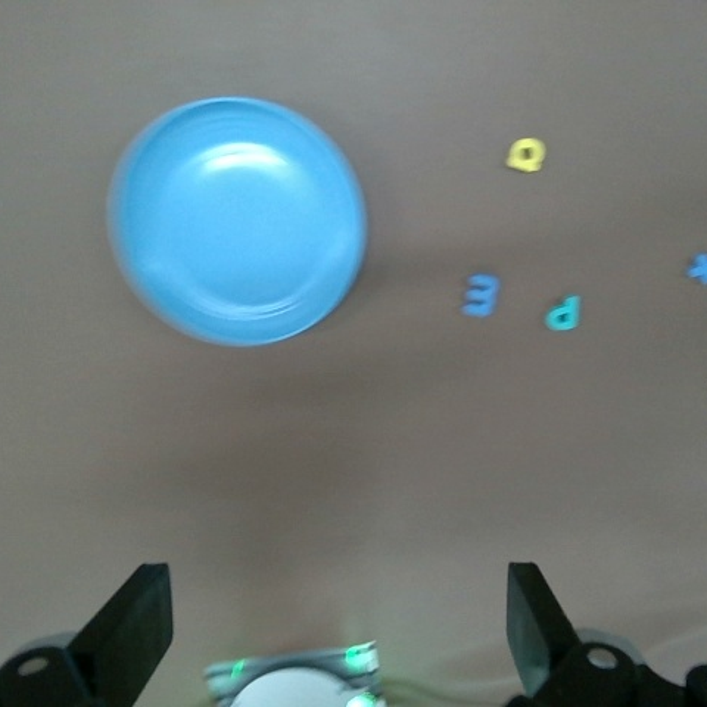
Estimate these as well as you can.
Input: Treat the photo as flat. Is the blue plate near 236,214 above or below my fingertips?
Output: Above
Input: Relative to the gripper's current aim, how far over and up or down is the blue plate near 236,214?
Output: Left 10.8 centimetres / up 15.6 centimetres
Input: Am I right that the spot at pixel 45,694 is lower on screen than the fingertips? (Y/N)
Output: Y
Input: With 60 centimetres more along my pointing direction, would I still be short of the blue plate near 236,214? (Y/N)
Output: N
